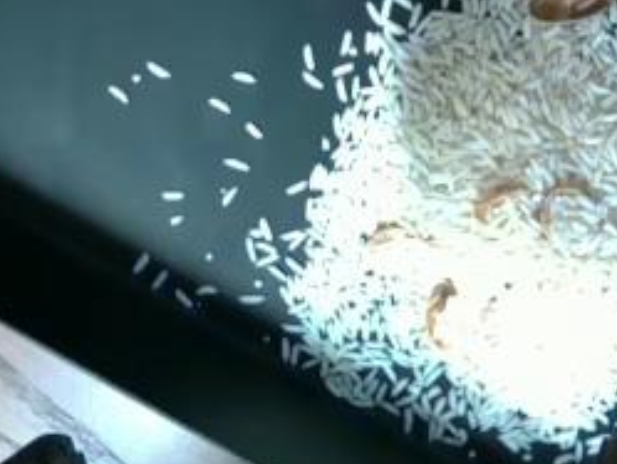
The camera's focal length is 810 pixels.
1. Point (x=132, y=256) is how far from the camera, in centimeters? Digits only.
22.6
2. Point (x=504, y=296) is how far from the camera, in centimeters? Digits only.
21.3
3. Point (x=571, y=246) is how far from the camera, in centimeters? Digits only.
20.8
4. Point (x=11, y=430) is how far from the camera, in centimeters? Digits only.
24.3
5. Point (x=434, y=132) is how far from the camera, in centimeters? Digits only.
20.8
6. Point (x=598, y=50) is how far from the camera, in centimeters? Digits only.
20.1
